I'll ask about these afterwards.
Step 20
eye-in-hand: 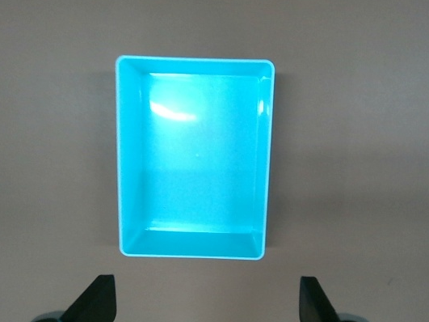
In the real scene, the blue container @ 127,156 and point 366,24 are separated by 48.5 centimetres, point to point.
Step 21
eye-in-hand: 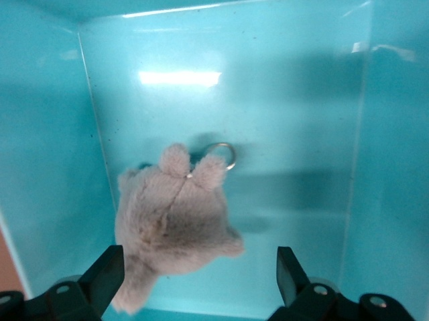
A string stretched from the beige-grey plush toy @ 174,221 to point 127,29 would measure 15.1 centimetres.
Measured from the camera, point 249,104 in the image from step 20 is 58.6 centimetres away.
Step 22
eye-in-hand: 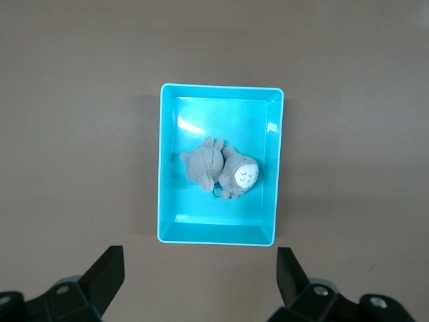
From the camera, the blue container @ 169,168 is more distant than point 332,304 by 49.6 centimetres.
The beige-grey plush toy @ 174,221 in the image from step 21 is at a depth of 17.0 centimetres.
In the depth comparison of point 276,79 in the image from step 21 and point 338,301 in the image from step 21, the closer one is point 338,301 in the image from step 21.
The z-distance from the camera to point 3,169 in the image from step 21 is 15.3 centimetres.
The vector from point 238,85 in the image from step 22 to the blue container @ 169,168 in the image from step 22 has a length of 25.0 centimetres.
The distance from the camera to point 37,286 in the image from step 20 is 63.9 centimetres.
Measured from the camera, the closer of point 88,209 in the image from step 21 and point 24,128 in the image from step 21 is point 24,128 in the image from step 21.
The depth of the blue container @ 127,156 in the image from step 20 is 53.9 centimetres.
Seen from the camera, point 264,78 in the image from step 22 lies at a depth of 60.3 centimetres.
